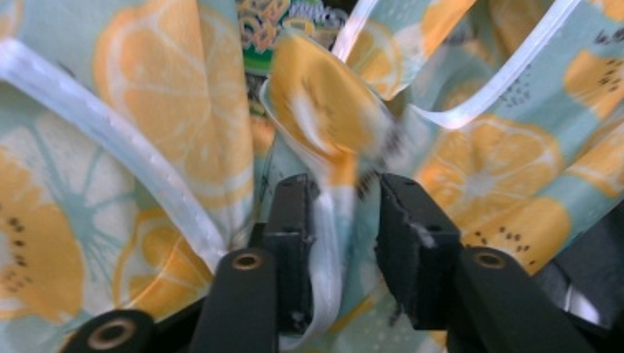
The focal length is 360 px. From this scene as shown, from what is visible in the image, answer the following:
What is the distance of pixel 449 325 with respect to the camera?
7.4cm

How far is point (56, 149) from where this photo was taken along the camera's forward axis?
8.2 centimetres

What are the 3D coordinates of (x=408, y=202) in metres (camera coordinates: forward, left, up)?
(0.085, -0.023, -0.006)

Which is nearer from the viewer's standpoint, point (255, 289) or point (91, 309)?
point (255, 289)

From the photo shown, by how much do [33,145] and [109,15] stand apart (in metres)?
0.034

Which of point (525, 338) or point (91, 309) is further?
point (91, 309)

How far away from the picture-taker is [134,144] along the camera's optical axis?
0.263ft

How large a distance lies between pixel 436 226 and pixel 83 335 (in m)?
0.067

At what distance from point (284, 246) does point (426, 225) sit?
0.100 ft

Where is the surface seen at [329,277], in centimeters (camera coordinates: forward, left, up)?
(9.1, -0.4, -2.6)

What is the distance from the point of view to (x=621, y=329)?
57 mm

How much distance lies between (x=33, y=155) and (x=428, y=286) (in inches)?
3.61

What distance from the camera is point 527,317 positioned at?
55 mm

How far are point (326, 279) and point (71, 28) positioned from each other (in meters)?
0.081

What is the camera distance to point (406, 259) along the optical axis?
3.08 inches

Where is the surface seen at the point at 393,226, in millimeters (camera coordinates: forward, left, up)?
(86, -20, -12)

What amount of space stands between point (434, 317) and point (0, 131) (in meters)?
0.103

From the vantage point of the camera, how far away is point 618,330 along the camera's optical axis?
57 mm

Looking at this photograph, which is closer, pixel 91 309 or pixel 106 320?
pixel 106 320

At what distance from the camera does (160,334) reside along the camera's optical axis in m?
0.061

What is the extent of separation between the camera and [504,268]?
66 millimetres
